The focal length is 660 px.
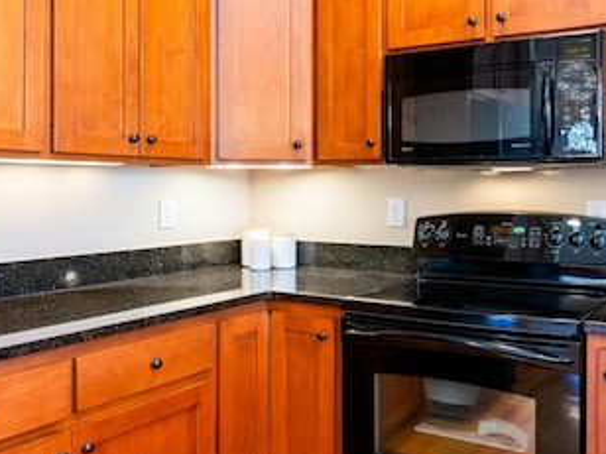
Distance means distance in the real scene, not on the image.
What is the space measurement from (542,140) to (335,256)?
3.71ft

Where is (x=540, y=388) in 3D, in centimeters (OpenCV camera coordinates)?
(64, 44, 175)

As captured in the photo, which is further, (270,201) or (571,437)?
(270,201)

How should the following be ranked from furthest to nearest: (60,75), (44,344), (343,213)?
1. (343,213)
2. (60,75)
3. (44,344)

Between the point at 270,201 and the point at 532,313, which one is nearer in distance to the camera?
the point at 532,313

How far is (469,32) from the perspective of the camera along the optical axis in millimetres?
2164

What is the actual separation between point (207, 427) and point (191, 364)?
230 mm

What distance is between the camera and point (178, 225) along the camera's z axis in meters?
2.77

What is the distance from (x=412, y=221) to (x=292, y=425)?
929mm

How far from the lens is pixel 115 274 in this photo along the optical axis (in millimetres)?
2515

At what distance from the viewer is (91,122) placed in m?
2.06

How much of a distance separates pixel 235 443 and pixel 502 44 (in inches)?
61.5

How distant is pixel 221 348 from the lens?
213 cm

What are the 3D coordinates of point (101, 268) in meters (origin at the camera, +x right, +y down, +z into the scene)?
(-0.72, 0.15, 2.46)

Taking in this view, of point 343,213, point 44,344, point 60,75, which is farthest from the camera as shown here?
point 343,213

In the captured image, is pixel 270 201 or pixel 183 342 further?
pixel 270 201

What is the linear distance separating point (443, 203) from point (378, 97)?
52cm

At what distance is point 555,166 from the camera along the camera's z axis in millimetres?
2157

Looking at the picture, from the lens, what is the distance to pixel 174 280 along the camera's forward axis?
2534 mm

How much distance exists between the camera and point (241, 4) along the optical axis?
248 centimetres

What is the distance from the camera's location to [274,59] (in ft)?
8.23

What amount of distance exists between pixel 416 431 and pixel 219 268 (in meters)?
1.20

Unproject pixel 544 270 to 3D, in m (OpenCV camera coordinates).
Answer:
(0.83, 0.15, 2.21)
